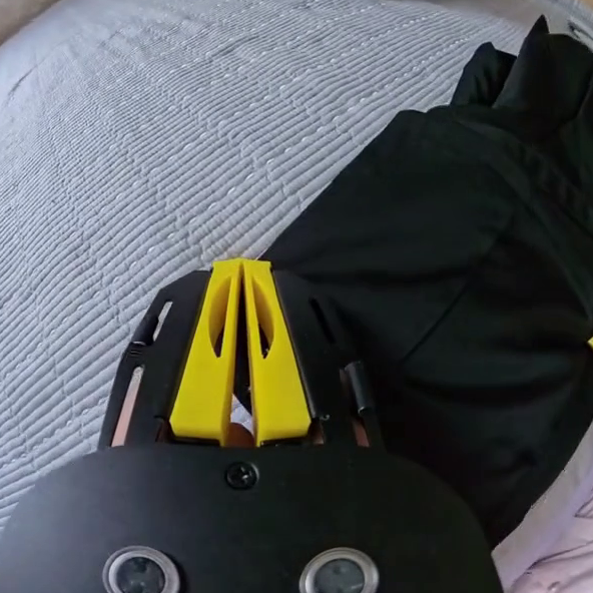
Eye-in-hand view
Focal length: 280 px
> Please tell me the depth of the surface at (111, 180) as seen from the camera.
A. 220 mm B. 416 mm
A.
> Along the viewing direction, how far away is the surface at (7, 223)?
A. 107 mm B. 217 mm
B.
> Depth to the surface at (256, 220), please.
A. 201 mm B. 116 mm
A.
> What depth would a depth sensor at the camera report for the surface at (196, 68)?
A. 423 mm B. 1105 mm C. 262 mm D. 683 mm
C.
> Is the surface at (196, 232) in front of the surface at (339, 31), as seen from the camera?
A. Yes B. No
A.
> Say the depth of the surface at (182, 220).
A. 204 mm B. 145 mm
A.
> Could you work out the distance between the surface at (196, 68) and the surface at (111, 180)?
A. 379 mm B. 189 mm
B.
